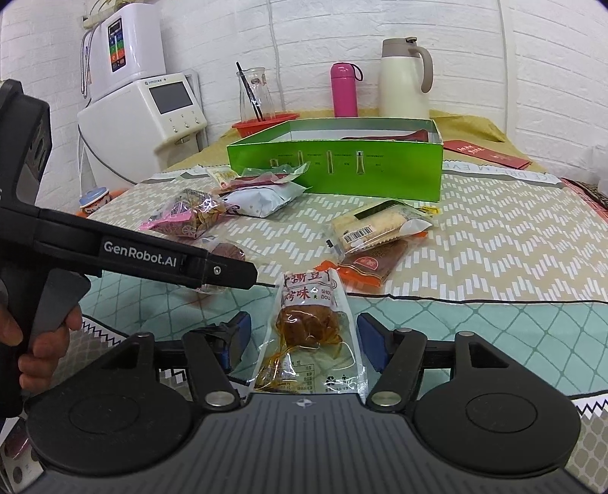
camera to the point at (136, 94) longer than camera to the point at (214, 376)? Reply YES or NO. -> YES
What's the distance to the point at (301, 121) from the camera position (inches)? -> Close to 20.0 inches.
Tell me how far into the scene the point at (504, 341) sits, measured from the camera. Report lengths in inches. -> 5.3 inches from the camera.
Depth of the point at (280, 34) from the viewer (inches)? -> Roughly 25.8 inches.
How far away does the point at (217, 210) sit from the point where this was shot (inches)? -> Looks like 11.4 inches.
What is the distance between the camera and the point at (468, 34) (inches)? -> Roughly 19.9 inches from the viewpoint.
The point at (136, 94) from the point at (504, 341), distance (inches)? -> About 36.0 inches, straight-line.
